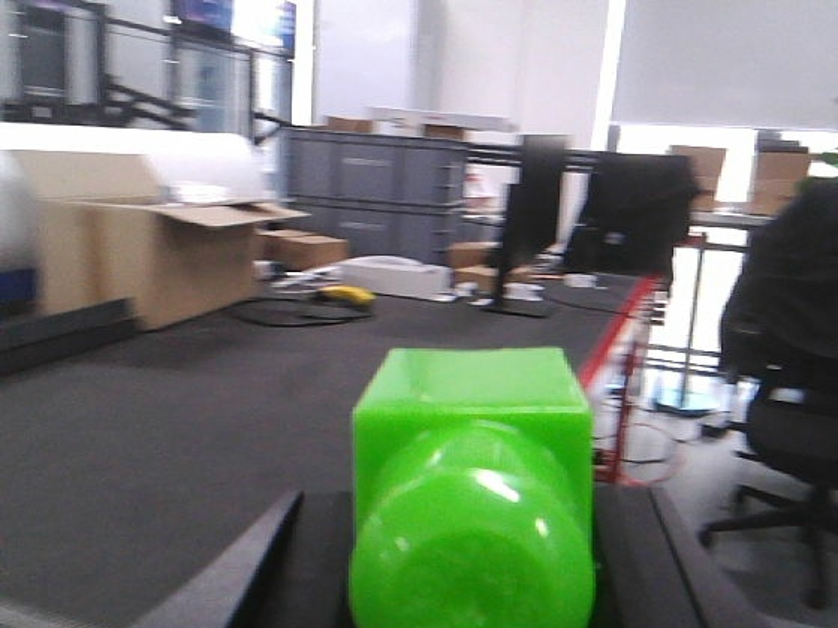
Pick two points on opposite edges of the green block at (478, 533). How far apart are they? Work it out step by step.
Physical size ≈ 3.0 cm
Opposite edges: (353, 533), (591, 533)
Size in the image = 591 − 353 = 238 px
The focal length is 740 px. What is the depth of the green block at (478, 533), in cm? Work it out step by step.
Distance = focal length × physical size ÷ size in the image = 740 × 3.0 ÷ 238 = 9.3 cm
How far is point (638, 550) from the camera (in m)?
0.099
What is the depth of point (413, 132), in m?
2.341
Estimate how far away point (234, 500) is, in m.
0.839
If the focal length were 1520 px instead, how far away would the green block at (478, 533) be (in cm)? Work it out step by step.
Distance = focal length × physical size ÷ size in the image = 1520 × 3.0 ÷ 238 = 19.2 cm
